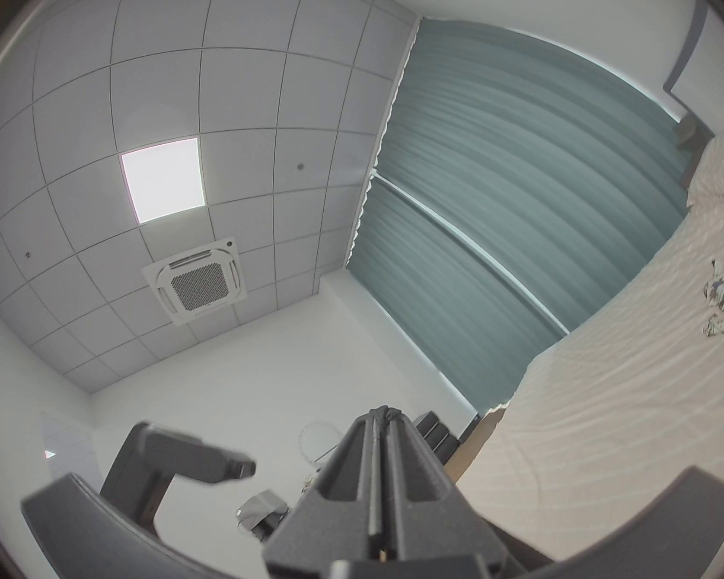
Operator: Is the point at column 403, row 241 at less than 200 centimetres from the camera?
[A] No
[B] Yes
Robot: [A] No
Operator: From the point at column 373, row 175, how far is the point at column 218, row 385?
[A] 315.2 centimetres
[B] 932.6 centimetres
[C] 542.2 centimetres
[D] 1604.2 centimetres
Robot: [A] 315.2 centimetres
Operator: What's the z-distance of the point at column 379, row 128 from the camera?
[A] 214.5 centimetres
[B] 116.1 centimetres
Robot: [A] 214.5 centimetres
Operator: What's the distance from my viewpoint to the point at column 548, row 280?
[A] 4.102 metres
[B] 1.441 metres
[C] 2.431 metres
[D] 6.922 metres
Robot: [B] 1.441 metres
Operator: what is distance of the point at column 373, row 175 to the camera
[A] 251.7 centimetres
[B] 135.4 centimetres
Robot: [A] 251.7 centimetres
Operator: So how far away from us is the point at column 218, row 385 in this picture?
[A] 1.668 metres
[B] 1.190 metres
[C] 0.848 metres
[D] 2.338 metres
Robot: [D] 2.338 metres
